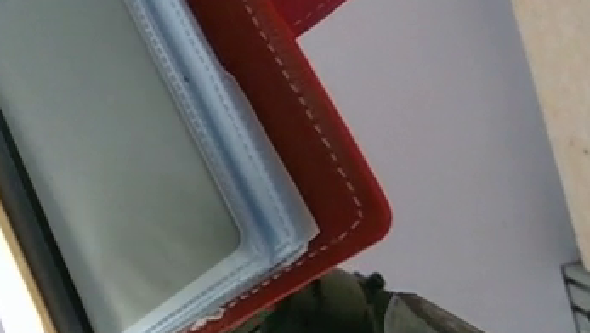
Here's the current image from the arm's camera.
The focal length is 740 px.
The estimated depth of point column 264, row 187 from the camera is 13 centimetres.
In this image, the depth of point column 373, row 129 is roughly 80 centimetres.
distance from point column 407, row 152 to point column 373, row 129 is roughly 4 centimetres
As for point column 582, row 99 and point column 266, row 238, the farther away is point column 582, row 99.
Point column 458, row 141 lies at roughly 80 centimetres from the camera.
